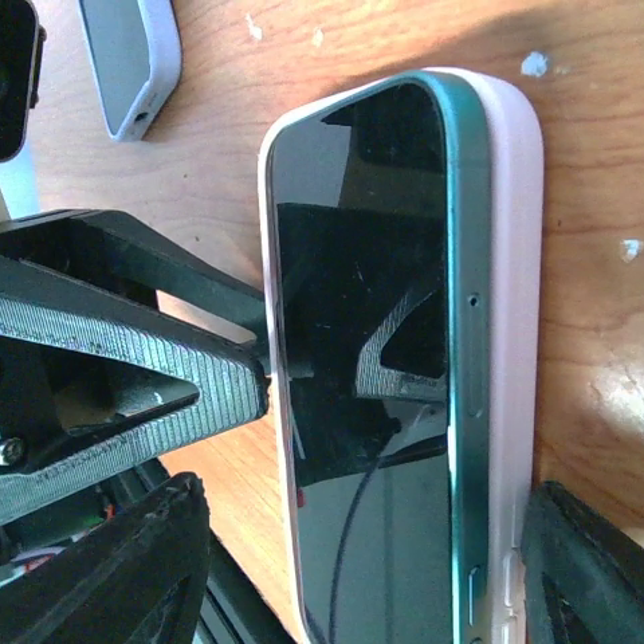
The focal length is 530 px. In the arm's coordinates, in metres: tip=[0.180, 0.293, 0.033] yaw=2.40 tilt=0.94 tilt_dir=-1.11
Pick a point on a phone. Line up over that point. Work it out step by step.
Phone: pixel (387, 197)
Where the gripper would land: (395, 487)
Offset right in the picture ≈ 0.001 m
Offset up in the picture ≈ 0.052 m
Picture right, in the arm's axes = (cos(yaw), sin(yaw)) = (cos(2.40), sin(2.40)) = (-0.737, 0.675)
Picture up, in the arm's axes = (-sin(yaw), cos(yaw)) = (-0.675, -0.737)
Move = offset right × picture right + offset up × picture up = 0.001 × (-0.737, 0.675) + 0.052 × (-0.675, -0.737) = (-0.036, -0.038) m
Goal = tip + move = (0.180, 0.293) + (-0.036, -0.038) = (0.144, 0.255) m
Distance to move = √((-0.036)² + (-0.038)²) = 0.052 m
Lined up already (within 0.02 m)? 0.052 ≥ 0.02, so no
